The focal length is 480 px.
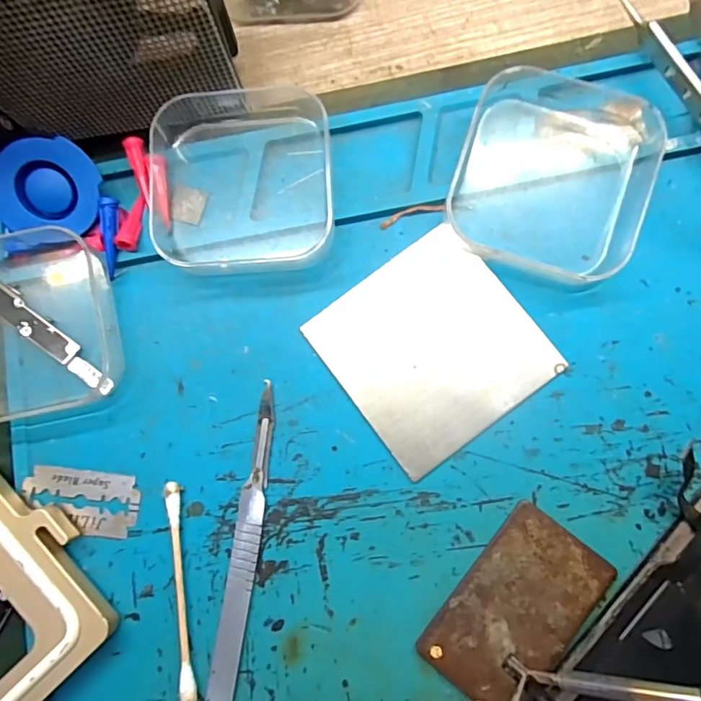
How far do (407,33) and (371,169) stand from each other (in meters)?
0.06

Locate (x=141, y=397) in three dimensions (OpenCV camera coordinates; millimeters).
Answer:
(-76, 17, 176)

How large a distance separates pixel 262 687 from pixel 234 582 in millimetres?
35

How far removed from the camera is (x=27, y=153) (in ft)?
0.55

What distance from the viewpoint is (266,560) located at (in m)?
0.17

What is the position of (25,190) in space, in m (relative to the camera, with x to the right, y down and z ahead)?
(-0.115, -0.057, 0.171)

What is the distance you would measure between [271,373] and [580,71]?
15.8 cm

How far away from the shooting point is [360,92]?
0.624ft

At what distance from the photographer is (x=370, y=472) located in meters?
0.17

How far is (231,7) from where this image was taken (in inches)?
7.77

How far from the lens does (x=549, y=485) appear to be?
16.3cm

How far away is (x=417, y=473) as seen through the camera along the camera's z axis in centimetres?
16.5

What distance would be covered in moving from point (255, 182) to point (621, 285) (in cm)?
13.7

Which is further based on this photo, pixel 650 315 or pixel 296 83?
pixel 296 83

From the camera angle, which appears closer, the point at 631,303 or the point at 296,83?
the point at 631,303

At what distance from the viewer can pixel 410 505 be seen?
0.541ft

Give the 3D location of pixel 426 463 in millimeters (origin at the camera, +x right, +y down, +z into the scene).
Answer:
(26, 39, 165)

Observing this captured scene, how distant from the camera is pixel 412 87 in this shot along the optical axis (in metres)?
0.19

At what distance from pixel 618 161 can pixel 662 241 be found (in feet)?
0.11

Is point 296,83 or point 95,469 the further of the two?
point 296,83

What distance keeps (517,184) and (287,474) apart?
0.432ft
